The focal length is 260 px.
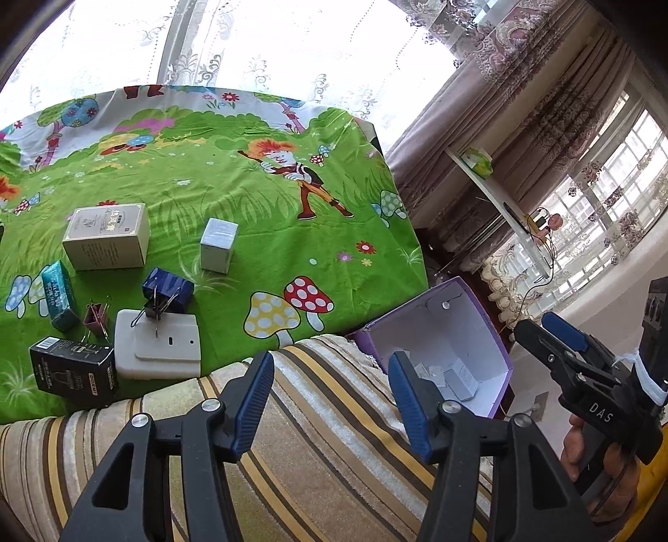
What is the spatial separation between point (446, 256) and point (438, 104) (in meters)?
1.099

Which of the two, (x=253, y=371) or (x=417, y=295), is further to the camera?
(x=417, y=295)

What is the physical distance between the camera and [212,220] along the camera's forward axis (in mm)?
252

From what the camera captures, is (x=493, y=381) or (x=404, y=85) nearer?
(x=493, y=381)

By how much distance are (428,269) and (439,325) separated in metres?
1.036

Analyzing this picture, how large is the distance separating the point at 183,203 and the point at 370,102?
80.2cm

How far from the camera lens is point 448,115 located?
2.392 ft

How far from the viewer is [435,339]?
1.714ft

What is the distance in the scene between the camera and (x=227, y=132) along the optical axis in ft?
1.449

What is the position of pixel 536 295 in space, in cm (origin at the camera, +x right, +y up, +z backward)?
(132.2, -4.7, -125.4)

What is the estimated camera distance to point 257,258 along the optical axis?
0.308m

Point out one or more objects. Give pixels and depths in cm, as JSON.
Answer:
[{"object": "binder clips", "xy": [157, 307], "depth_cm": 18.4}, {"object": "silver cube", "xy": [218, 245], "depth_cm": 24.0}]

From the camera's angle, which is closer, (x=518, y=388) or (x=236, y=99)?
(x=236, y=99)

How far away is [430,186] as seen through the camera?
1.163 m

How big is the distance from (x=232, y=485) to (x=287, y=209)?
0.360 metres

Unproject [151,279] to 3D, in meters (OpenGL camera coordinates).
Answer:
(-0.173, 0.009, -0.207)

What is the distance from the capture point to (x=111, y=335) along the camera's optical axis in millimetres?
180

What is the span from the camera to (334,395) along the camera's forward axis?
0.183 metres
